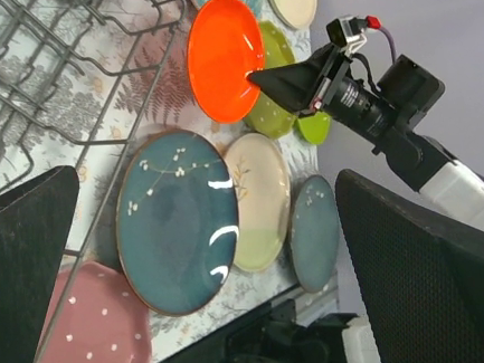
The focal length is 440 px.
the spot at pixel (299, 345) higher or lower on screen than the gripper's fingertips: lower
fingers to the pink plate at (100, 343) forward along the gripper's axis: 0.026 m
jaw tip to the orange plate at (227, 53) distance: 0.402 m
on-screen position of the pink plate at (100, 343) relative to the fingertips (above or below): below
